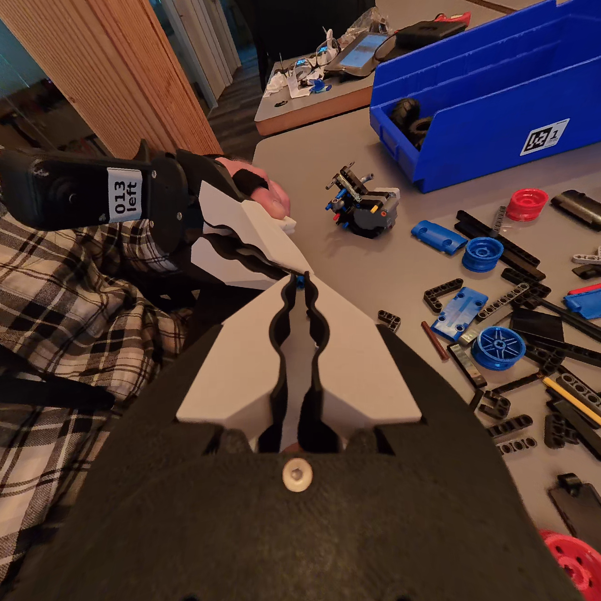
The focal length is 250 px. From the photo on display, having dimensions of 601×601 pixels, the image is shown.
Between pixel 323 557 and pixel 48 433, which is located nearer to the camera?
pixel 323 557

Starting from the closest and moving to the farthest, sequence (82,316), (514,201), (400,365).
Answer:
1. (400,365)
2. (82,316)
3. (514,201)

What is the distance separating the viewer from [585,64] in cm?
23.6

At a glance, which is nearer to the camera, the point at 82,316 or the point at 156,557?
the point at 156,557

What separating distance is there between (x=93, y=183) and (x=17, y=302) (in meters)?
0.125

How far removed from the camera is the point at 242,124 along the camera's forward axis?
9.716 ft

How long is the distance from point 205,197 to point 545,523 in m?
0.297

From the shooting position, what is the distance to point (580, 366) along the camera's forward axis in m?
0.189

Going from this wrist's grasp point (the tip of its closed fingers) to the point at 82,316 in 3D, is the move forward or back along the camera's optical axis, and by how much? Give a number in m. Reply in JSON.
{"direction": "forward", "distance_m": 0.083}

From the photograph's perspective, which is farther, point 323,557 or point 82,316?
point 82,316

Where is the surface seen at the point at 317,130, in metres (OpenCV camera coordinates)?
(0.036, -0.370, 0.549)

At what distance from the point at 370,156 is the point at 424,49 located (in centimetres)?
14.9

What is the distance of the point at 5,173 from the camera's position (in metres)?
0.132

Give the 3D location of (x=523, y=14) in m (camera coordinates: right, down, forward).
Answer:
(0.311, -0.399, 0.352)

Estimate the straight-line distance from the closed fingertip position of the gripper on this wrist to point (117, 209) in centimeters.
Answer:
14.7

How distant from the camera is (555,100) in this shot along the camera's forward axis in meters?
0.262

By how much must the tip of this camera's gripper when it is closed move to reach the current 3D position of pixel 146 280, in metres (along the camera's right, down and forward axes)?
(-0.257, -0.019, 0.268)

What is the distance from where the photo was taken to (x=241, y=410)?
65 mm

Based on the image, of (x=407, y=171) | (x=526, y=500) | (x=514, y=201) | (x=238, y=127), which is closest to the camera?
(x=526, y=500)

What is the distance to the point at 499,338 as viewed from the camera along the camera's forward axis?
7.89 inches

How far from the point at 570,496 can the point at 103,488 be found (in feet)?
0.786

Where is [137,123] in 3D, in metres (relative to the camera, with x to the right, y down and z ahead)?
(-0.324, -0.351, 0.501)

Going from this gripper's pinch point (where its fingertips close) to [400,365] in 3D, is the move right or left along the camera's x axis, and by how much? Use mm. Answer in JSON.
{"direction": "right", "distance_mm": 31}

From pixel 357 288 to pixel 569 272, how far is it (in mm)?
191

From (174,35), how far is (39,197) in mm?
4737

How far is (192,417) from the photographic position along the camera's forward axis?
63mm

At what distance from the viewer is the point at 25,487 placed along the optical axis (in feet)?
0.532
